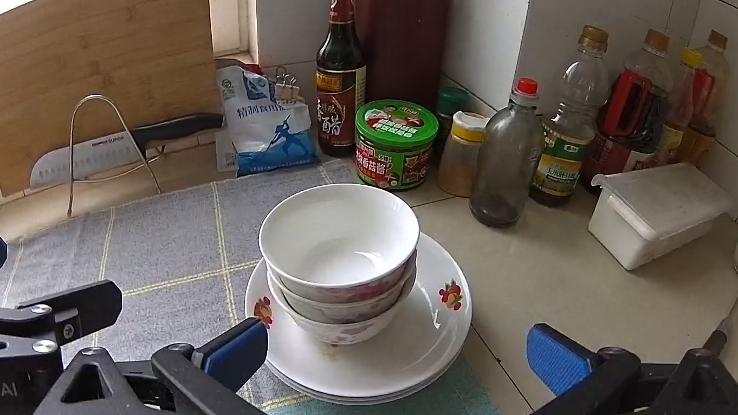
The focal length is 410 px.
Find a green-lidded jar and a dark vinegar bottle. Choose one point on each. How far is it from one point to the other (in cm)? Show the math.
Green-lidded jar: pixel (395, 131), depth ≈ 46.3 cm
Dark vinegar bottle: pixel (341, 72), depth ≈ 47.4 cm
Offset in the image plane ≈ 10.6 cm
Depth offset = 47.4 − 46.3 = 1.1 cm
Straight-line distance = √(offset in the image plane² + depth offset²) = √(10.6² + 1.1²) = 10.7 cm
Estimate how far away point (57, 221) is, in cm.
40.2
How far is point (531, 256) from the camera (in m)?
0.433
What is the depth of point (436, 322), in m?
0.321
